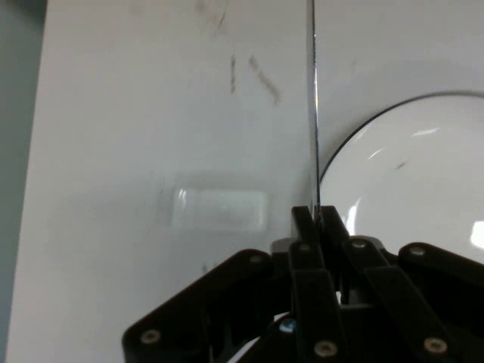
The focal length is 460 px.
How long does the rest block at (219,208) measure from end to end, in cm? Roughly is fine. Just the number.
8
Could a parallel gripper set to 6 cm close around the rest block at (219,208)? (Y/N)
Y
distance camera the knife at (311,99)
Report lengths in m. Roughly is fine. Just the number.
0.36
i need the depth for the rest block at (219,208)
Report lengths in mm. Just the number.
364
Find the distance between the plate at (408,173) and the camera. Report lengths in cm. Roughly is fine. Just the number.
33
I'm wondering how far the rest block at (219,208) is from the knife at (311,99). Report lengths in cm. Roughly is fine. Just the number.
11
